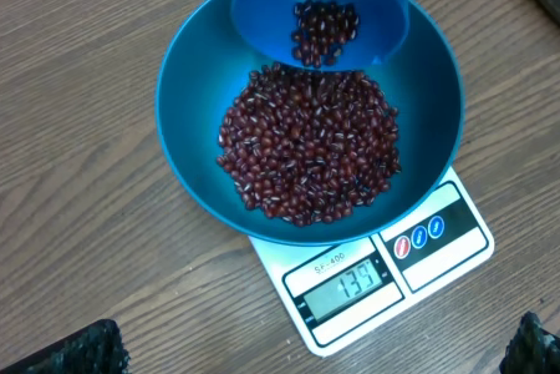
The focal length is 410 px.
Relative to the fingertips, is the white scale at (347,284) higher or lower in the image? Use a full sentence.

In the image, the white scale at (347,284) appears higher than the fingertips.

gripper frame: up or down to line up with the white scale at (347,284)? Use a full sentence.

In the end effector's frame, pointing straight at the white scale at (347,284) requires the gripper to move down.

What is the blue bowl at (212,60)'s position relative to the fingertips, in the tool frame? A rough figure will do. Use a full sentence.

To bring the fingertips to the blue bowl at (212,60), the gripper must move 70 mm to the left, 39 mm up and 199 mm forward.

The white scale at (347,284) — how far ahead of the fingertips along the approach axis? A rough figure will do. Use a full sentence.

Depth-wise, along the approach, the white scale at (347,284) lies in front of the fingers by 154 mm.

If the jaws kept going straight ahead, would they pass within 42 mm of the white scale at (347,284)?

No

